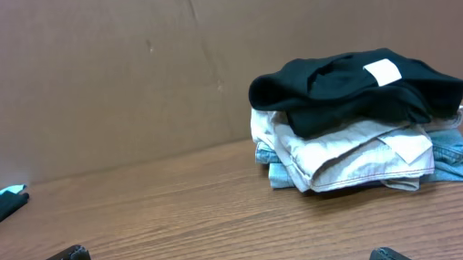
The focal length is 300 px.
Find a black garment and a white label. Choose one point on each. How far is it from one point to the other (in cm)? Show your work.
Black garment: pixel (327, 92), depth: about 34.1 cm
White label: pixel (382, 68), depth: about 33.3 cm
Difference across the image: about 6.5 cm
Depth difference = 34.1 - 33.3 = 0.8 cm
Straight-line distance = sqrt(difference across the image^2 + depth difference^2) = sqrt(6.5^2 + 0.8^2) = 6.5 cm
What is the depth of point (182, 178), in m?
0.570
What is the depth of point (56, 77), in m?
0.604
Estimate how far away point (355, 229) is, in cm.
33.4
